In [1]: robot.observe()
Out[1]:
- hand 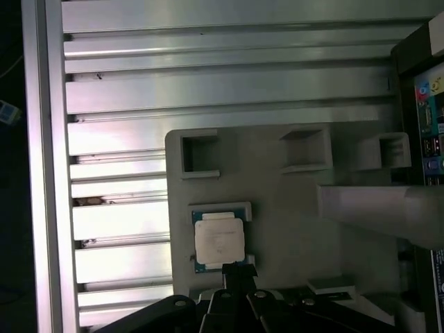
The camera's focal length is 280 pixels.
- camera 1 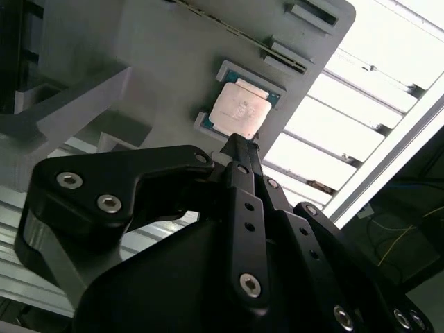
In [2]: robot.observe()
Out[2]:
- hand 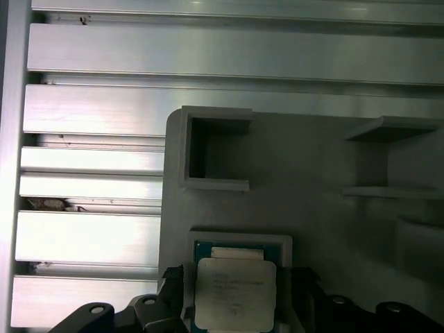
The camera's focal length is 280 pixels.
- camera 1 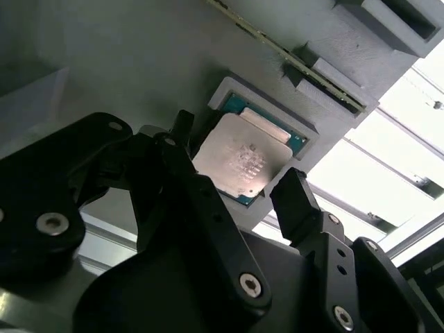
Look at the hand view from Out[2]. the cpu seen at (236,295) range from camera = 0.146m
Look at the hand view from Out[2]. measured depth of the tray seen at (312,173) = 0.164m
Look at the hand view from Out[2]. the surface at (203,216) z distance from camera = 0.162m
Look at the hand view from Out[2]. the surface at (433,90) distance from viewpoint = 0.174m
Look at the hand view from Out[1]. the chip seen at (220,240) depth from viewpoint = 0.240m
